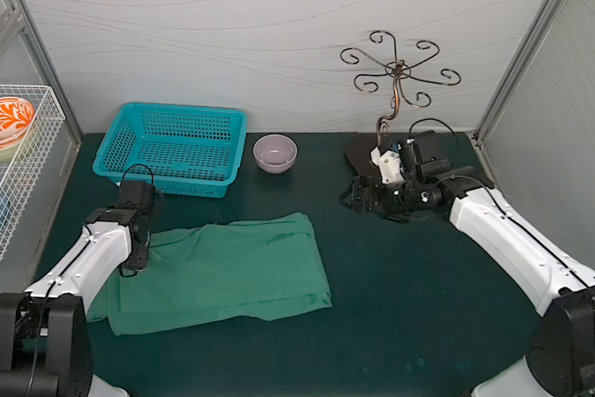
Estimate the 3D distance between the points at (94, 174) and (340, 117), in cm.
67.9
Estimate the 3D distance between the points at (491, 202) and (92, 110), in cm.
100.8
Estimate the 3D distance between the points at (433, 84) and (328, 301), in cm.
50.2
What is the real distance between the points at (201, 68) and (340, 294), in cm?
64.9
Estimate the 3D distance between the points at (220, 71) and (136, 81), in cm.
21.9
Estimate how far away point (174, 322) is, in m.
0.861
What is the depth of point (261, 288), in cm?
90.0
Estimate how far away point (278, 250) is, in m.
0.966
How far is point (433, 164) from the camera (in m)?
0.667
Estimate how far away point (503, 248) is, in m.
0.527
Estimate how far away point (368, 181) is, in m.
0.769
